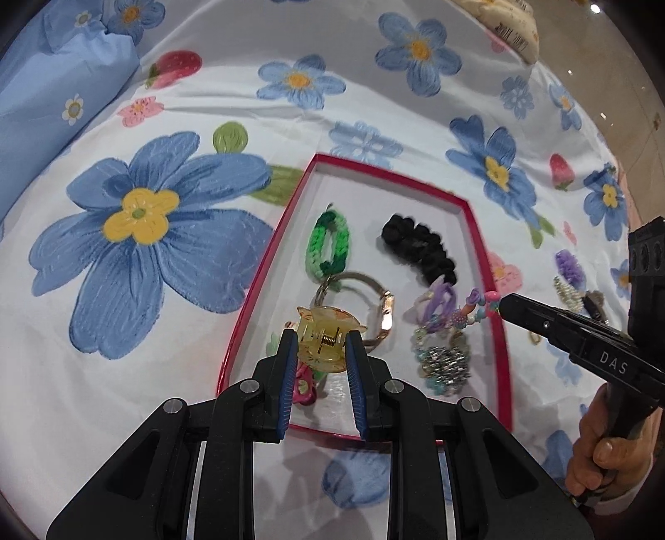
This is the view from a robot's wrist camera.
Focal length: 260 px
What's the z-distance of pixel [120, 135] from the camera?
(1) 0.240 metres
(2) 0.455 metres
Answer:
(1) 0.240 metres
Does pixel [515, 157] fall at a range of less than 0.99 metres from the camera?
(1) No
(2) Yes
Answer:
(2) Yes
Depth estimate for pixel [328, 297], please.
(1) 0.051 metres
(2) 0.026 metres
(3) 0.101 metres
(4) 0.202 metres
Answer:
(4) 0.202 metres
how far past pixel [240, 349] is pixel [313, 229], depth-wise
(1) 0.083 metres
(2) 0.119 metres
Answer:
(1) 0.083 metres
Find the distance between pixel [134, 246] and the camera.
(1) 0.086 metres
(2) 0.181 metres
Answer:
(2) 0.181 metres
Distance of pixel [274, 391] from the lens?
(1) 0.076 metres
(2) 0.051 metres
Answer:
(1) 0.076 metres
